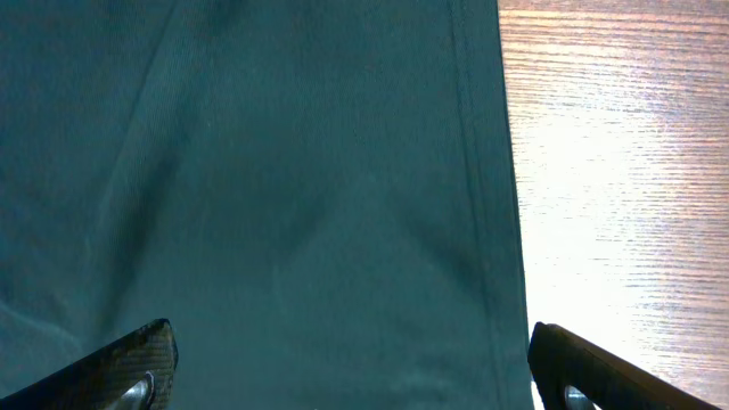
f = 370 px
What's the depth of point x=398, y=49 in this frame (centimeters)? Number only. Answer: 16.6
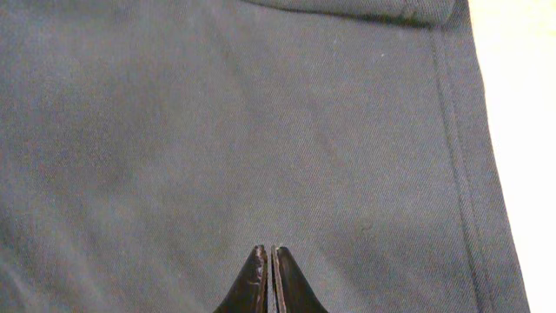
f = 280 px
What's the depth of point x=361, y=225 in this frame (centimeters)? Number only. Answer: 14.1
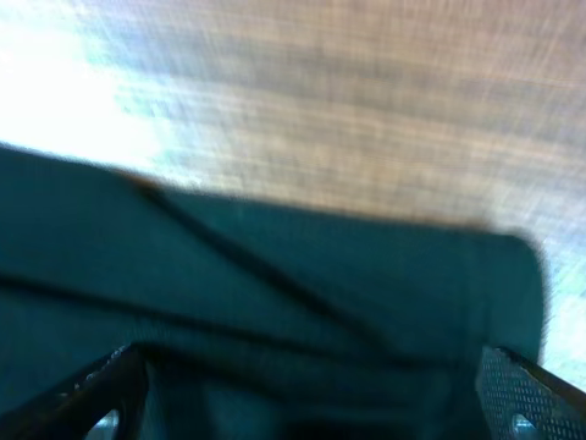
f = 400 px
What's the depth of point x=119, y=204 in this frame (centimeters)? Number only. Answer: 12.0
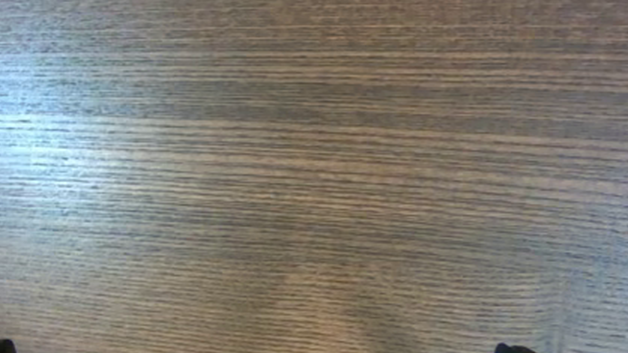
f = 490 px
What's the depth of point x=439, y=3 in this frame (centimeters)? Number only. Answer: 16.7
